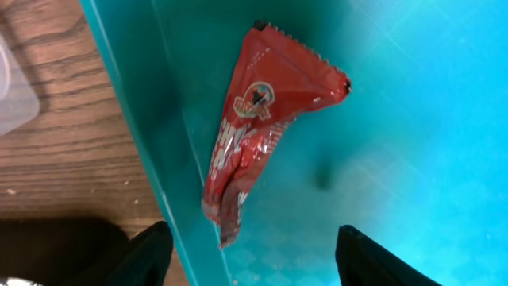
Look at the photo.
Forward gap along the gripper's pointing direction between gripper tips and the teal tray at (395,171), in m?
0.017 m
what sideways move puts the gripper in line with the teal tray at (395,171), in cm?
right: 5.8 cm
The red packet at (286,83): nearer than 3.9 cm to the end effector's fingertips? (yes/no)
no
